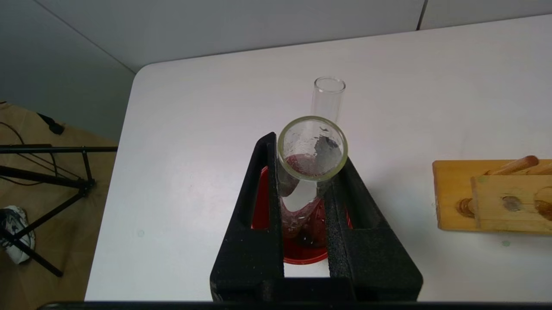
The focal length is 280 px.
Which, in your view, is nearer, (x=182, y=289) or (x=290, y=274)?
(x=290, y=274)

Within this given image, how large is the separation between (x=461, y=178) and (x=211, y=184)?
264mm

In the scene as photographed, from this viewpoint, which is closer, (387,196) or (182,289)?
(387,196)

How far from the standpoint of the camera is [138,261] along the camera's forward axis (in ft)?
1.09

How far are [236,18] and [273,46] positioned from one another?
6.8 centimetres

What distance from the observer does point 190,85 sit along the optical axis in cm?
39.2

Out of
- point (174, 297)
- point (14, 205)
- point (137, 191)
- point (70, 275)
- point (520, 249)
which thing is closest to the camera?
point (520, 249)

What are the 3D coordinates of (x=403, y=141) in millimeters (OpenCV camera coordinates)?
(138, -12, 293)

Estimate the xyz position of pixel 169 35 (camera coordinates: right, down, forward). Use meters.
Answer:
(-0.133, -0.150, 0.355)

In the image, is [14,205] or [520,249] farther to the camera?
[14,205]

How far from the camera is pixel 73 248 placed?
128.3cm

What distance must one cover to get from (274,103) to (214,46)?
119 mm

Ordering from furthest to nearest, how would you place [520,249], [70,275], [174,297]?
1. [70,275]
2. [174,297]
3. [520,249]

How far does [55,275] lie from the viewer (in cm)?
125.6

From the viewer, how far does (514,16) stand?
29.4 centimetres

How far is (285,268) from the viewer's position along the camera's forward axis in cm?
28.7

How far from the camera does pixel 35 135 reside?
1590 mm

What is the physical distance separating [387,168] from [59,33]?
1.454ft

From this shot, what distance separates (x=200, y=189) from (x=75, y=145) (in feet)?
5.02

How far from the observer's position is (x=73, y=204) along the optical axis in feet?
4.48

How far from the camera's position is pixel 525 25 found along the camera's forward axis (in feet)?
0.96

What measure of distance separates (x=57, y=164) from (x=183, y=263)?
5.060 ft

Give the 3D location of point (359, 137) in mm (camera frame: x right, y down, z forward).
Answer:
(96, -16, 307)
